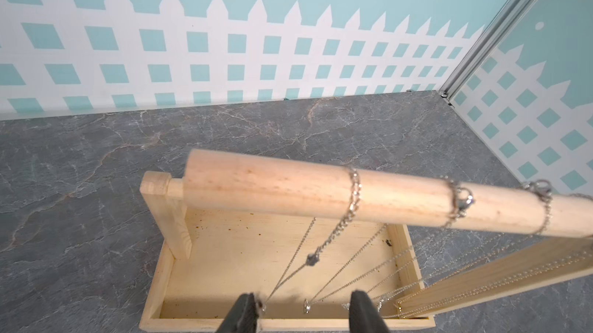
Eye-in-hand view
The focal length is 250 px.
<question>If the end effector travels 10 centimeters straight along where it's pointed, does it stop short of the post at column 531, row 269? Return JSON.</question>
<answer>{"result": false}</answer>
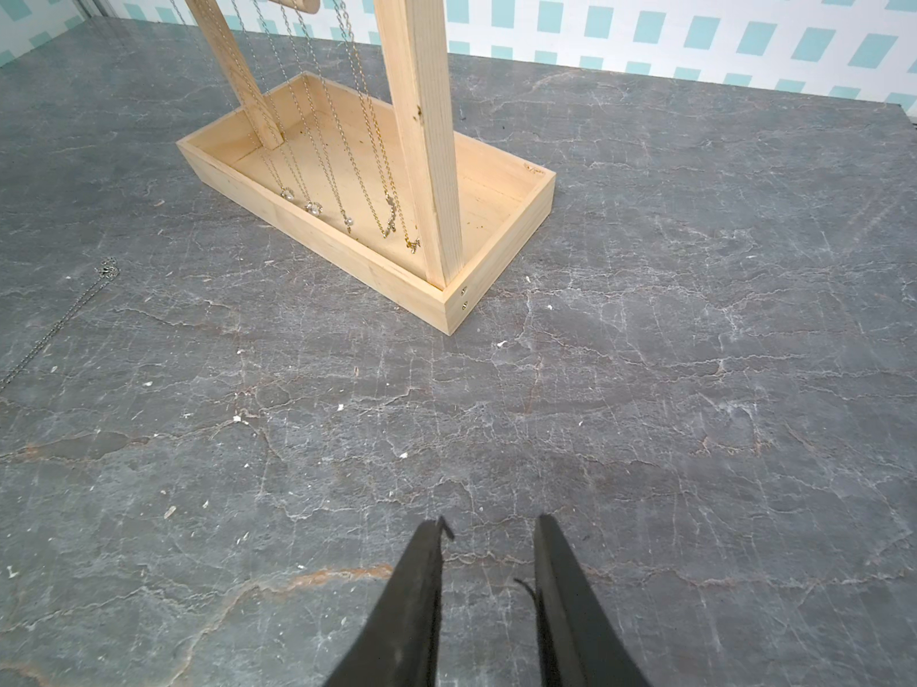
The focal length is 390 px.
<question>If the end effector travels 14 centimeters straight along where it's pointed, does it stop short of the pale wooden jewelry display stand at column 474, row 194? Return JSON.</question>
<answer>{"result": true}</answer>
